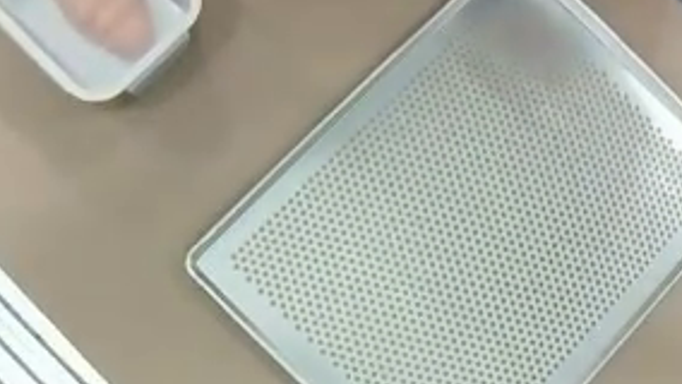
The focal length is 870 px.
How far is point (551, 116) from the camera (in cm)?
72.5
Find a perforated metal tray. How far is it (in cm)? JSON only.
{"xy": [443, 262], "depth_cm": 70.5}
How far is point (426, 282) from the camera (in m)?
0.702
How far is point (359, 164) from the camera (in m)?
0.708
